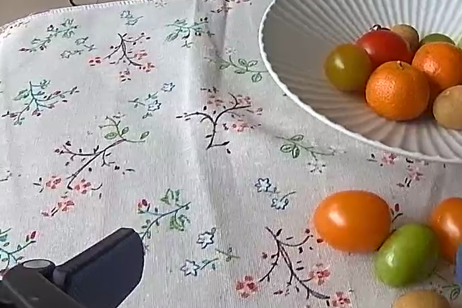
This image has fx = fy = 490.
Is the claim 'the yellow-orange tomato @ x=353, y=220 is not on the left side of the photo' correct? yes
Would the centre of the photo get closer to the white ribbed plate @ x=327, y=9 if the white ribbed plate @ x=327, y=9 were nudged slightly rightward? no
